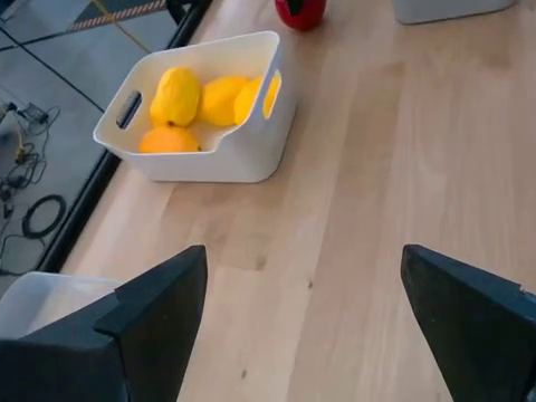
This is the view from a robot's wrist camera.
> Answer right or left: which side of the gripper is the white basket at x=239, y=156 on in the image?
Left
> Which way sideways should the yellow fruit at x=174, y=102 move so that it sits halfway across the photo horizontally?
Right
